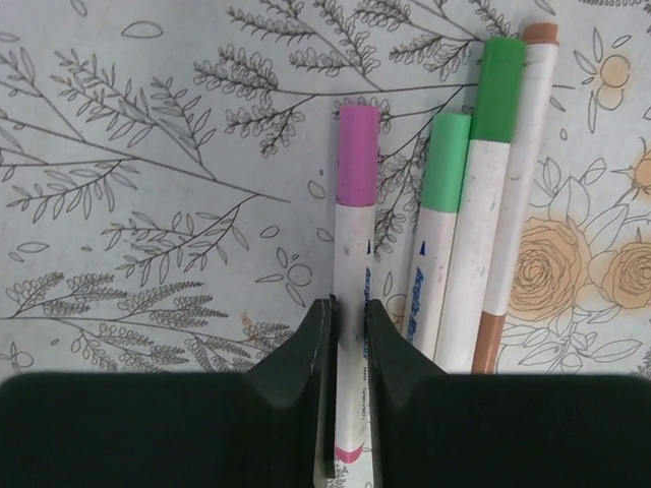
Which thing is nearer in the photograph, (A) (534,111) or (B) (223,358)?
(A) (534,111)

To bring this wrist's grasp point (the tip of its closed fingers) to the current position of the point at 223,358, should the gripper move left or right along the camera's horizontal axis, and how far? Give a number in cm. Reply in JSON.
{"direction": "left", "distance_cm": 4.5}

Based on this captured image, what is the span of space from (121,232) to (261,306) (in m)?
0.051

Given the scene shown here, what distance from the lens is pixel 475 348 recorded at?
148 millimetres

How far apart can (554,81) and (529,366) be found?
10.3 cm

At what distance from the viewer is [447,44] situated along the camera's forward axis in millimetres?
135

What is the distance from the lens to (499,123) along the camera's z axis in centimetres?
12.9

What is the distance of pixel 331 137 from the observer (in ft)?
0.462

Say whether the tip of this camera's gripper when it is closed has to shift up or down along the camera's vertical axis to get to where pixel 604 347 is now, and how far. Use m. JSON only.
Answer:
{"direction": "down", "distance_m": 0.020}

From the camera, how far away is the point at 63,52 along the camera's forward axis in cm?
13.4

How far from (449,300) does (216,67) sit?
10.4 cm

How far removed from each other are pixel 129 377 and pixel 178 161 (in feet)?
0.381

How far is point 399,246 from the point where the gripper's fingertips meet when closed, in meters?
0.025

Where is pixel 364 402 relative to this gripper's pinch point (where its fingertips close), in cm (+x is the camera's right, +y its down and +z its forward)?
(0.5, 3.7, 0.7)

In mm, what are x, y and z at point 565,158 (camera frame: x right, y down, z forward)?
(82, -30, 144)

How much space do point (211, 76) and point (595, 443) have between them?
5.36 inches

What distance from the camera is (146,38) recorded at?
0.438ft

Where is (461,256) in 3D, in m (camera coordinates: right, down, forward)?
(0.044, 0.004, 0.139)

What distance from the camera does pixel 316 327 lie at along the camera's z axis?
0.112 metres

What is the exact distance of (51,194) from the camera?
0.143m

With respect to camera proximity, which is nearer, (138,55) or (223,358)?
(138,55)

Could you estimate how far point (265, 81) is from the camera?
0.448ft

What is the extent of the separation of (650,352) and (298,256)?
0.467ft

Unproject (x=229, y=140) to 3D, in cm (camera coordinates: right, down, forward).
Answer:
(-3.0, -3.2, 14.0)
